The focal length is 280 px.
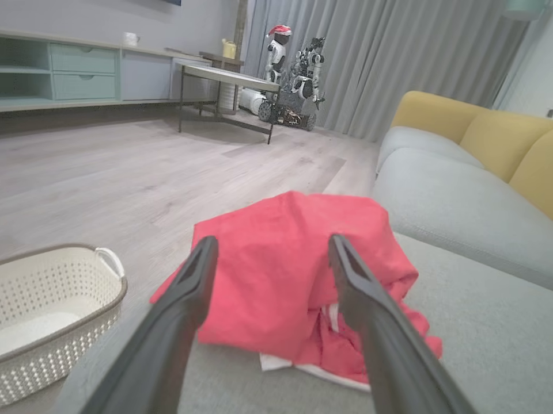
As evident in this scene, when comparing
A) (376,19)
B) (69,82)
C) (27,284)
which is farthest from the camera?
(376,19)

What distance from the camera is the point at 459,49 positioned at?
9.949 feet

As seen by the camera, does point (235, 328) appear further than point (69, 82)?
No

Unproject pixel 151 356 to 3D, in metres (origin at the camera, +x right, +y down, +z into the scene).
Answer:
(-0.027, 0.032, 0.058)

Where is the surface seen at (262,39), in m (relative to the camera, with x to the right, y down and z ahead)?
(-0.177, -2.181, 3.708)

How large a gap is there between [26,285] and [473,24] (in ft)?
13.344

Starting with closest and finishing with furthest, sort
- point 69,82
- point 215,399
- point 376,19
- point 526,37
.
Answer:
point 215,399 → point 69,82 → point 526,37 → point 376,19

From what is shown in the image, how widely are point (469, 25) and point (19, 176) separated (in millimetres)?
3985

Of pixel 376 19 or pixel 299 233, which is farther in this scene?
pixel 376 19

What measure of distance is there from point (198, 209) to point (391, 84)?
3.131 meters

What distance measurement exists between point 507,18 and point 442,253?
3.694 m

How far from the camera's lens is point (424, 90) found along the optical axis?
3268 millimetres

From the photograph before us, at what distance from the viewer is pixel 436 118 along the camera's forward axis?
8.483 ft

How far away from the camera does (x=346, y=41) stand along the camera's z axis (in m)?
3.401

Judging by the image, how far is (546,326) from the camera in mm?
329

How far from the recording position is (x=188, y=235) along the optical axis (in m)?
0.986

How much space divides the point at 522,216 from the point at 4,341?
51.21 inches

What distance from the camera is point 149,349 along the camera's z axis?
60 mm

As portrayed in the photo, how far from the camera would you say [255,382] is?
21.4cm

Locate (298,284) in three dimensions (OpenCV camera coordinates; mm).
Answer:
(16, 59, 213)

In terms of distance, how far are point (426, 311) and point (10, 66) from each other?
201.4cm

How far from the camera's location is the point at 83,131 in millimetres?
1711

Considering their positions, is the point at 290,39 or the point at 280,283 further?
the point at 290,39
